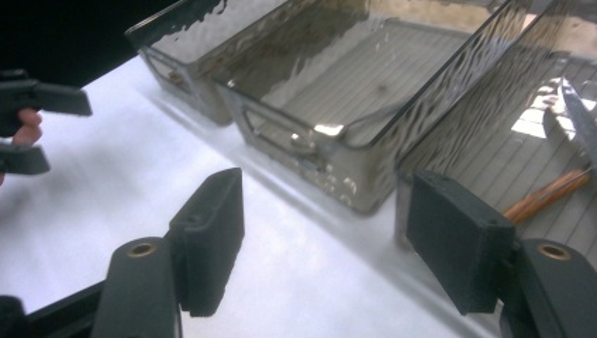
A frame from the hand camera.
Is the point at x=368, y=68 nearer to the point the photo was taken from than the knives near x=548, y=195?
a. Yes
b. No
b

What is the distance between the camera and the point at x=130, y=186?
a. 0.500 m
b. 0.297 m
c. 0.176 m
b

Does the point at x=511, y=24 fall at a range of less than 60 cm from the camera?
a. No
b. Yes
b

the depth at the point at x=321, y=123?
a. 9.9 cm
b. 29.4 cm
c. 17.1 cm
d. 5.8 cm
b

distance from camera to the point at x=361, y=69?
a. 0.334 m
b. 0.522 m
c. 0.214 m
a

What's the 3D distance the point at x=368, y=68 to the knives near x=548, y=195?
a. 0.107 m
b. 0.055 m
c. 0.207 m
c

